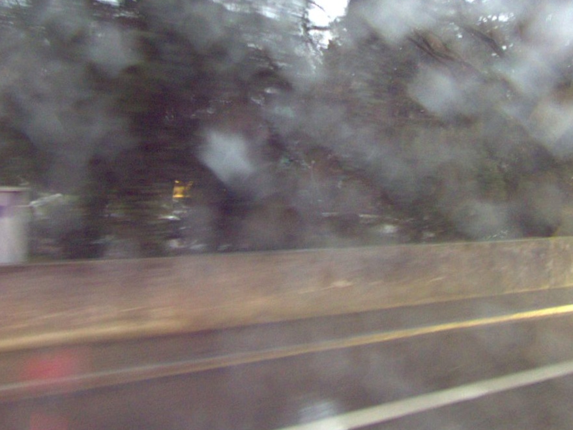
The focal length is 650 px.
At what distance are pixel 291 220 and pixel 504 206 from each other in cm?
429

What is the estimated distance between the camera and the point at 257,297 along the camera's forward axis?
24.6 ft

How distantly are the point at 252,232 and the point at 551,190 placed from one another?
7.29 m

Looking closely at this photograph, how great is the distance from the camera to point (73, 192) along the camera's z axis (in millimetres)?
7595

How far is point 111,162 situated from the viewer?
25.1 feet

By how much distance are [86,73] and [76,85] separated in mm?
206

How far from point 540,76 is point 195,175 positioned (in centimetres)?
824

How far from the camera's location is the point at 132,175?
300 inches

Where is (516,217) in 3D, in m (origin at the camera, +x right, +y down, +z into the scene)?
(4.60, 0.05, 13.21)

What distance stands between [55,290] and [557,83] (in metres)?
11.0

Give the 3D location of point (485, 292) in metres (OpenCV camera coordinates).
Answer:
(2.96, 1.11, 9.85)

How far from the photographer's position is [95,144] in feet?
23.9

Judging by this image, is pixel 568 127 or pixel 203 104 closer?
pixel 203 104

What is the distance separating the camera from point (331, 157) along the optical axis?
984 cm

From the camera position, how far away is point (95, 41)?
696 centimetres

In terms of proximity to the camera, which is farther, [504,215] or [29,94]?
[504,215]

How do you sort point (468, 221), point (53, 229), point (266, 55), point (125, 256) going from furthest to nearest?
1. point (468, 221)
2. point (53, 229)
3. point (266, 55)
4. point (125, 256)

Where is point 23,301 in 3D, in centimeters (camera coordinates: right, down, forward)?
(-246, 78, 594)

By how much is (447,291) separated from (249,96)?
12.9 feet

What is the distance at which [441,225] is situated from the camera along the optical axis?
10.6 meters

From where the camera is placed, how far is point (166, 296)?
6.81 meters

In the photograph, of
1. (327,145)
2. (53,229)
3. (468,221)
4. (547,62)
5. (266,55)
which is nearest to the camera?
(266,55)
